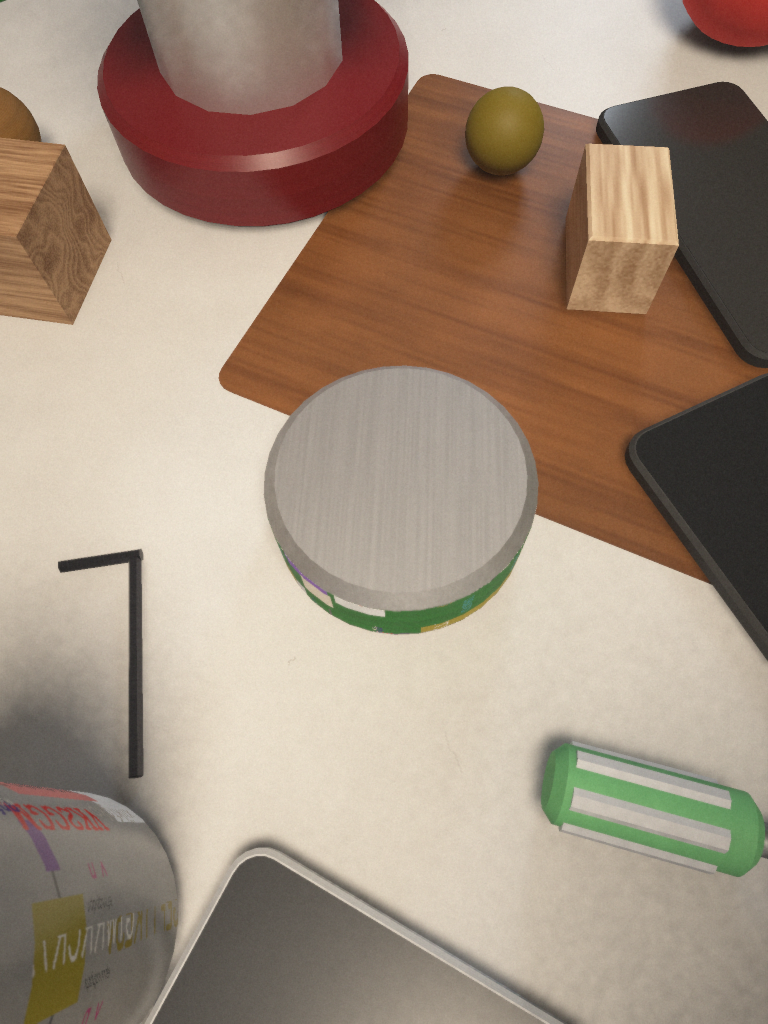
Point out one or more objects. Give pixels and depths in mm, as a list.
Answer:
- ball [504,130]: 286 mm
- can [401,498]: 209 mm

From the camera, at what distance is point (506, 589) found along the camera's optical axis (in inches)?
9.17

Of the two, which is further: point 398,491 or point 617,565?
point 617,565

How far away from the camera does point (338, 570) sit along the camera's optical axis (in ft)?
0.655

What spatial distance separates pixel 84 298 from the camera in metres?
0.289

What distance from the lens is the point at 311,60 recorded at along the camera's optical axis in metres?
0.275

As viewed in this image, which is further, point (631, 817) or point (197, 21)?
point (197, 21)

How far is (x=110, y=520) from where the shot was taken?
0.247 meters

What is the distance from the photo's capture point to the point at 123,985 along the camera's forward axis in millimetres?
154

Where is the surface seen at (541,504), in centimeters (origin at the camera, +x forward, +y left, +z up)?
(24.5, -5.5, 0.3)

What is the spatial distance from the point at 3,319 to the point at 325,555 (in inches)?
7.35

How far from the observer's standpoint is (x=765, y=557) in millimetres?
227

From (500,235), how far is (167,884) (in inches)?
10.56

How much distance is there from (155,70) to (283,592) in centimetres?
23.1

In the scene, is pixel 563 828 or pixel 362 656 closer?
pixel 563 828

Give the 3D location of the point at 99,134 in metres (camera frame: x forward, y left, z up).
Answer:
(0.332, 0.135, 0.180)

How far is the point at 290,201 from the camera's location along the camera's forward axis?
0.290 metres

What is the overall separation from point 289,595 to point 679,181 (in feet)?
0.790
